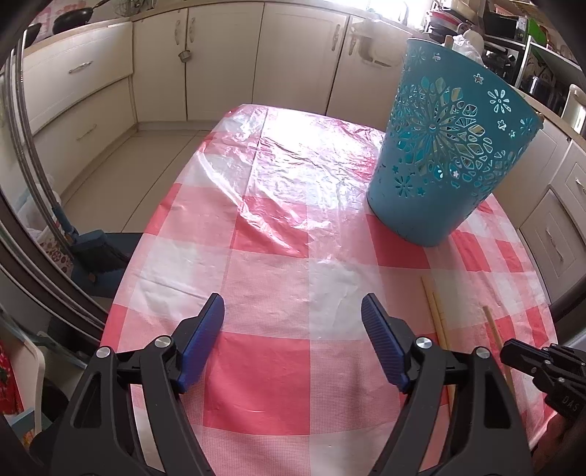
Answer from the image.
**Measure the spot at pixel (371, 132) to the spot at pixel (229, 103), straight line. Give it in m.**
0.930 metres

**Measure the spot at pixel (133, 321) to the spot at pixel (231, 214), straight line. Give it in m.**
0.105 metres

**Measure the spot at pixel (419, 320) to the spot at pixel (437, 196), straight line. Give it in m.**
0.092 metres

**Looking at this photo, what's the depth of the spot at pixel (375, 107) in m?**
0.915 metres

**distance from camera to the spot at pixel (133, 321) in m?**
0.101 metres

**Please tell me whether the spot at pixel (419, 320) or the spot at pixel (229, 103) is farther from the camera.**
the spot at pixel (229, 103)

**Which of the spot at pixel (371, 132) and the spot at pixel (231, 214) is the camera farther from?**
the spot at pixel (371, 132)

